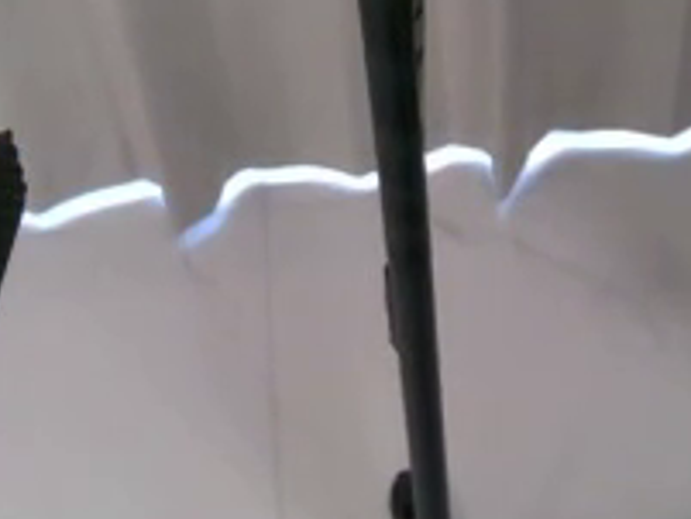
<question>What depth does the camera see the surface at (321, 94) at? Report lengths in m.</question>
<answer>~1.40 meters</answer>
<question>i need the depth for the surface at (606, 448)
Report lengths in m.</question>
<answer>~1.18 meters</answer>
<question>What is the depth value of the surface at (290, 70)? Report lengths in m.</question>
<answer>~1.38 meters</answer>
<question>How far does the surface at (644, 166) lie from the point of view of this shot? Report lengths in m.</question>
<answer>~1.48 meters</answer>
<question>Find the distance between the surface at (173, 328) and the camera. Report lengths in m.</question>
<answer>~1.35 meters</answer>
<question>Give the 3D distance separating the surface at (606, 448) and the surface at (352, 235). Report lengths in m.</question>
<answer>~0.44 meters</answer>
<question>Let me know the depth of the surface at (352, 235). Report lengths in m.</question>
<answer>~1.44 meters</answer>
